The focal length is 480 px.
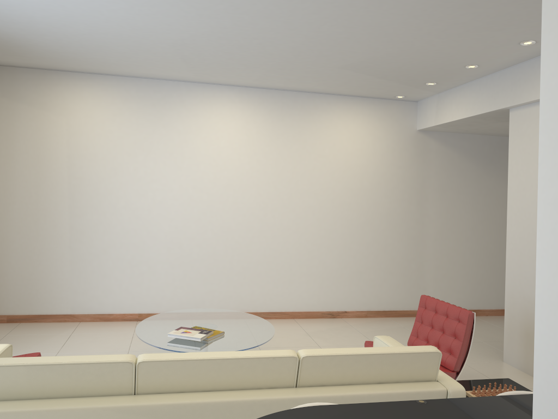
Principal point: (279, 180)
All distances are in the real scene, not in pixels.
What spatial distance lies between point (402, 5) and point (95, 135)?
13.9ft

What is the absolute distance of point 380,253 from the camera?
7.03 meters

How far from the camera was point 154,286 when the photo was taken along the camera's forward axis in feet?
20.8

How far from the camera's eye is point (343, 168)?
6937mm

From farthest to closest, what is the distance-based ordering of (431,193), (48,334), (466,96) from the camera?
(431,193) → (466,96) → (48,334)

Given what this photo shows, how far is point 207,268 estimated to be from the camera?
6501mm

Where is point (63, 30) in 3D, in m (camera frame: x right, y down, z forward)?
(-2.06, -1.43, 4.61)

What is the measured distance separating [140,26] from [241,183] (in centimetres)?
275

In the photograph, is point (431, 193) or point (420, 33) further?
point (431, 193)

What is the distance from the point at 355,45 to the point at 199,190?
294 cm

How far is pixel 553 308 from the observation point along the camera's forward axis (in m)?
0.40

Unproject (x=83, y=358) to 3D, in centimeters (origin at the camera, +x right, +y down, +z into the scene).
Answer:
(-90, 81, 221)

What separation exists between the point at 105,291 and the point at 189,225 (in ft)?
4.39

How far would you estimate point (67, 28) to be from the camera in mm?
4547

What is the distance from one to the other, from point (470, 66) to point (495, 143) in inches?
105

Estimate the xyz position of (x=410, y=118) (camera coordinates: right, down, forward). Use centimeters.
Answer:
(196, -93, 718)

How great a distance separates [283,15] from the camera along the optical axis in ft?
13.1

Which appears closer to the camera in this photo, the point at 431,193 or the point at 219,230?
the point at 219,230

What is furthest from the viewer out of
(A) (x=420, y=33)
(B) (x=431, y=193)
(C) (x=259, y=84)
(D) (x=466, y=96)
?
(B) (x=431, y=193)

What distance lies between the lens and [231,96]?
6623 millimetres

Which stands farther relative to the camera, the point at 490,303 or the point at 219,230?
the point at 490,303

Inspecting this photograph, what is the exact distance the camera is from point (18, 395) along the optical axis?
7.08ft

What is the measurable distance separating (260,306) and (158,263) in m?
1.51
